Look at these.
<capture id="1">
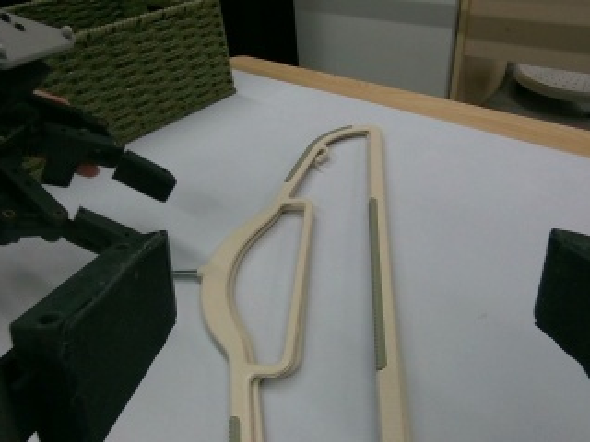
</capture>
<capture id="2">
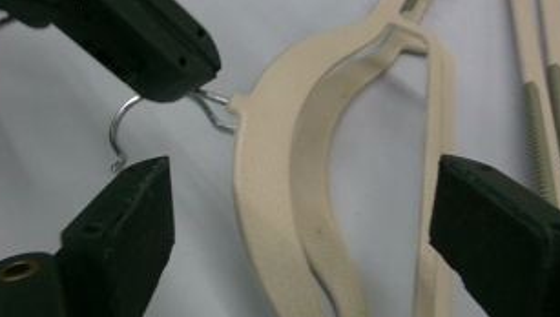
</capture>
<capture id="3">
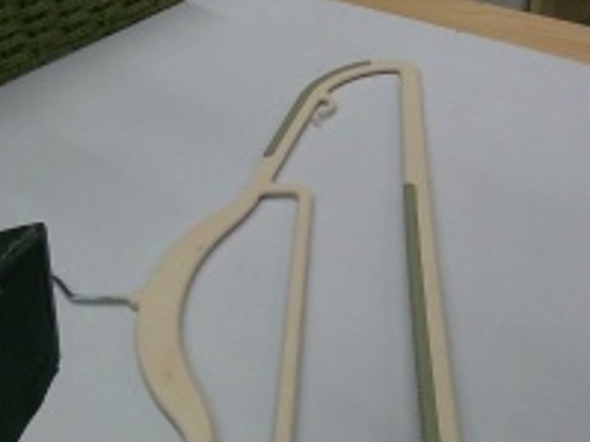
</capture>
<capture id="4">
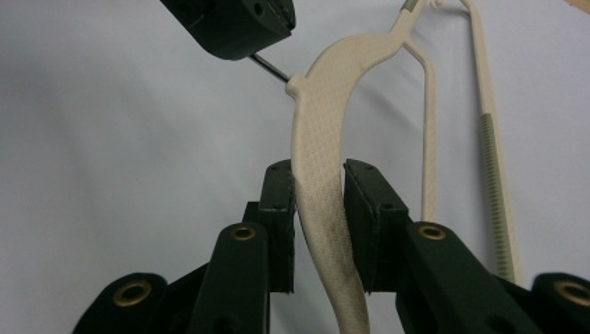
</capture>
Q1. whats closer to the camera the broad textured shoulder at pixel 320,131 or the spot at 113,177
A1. the broad textured shoulder at pixel 320,131

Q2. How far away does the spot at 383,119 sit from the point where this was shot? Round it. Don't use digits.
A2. eighteen centimetres

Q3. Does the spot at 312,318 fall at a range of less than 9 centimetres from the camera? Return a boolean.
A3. false

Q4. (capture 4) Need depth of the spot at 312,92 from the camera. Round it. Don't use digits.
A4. nine centimetres

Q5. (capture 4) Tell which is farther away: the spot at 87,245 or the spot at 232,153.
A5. the spot at 232,153

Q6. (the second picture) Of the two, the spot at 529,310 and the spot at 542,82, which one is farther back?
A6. the spot at 542,82

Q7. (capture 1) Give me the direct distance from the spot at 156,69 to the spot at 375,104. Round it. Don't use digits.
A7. twenty-six centimetres

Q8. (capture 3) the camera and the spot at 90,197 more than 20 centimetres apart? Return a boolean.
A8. true

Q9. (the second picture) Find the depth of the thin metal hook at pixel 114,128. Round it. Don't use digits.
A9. eighteen centimetres

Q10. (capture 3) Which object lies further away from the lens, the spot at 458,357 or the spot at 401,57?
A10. the spot at 401,57

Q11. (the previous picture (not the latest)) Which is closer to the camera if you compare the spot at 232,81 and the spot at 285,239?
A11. the spot at 285,239

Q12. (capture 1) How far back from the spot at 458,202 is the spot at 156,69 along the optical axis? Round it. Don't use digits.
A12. fourteen centimetres

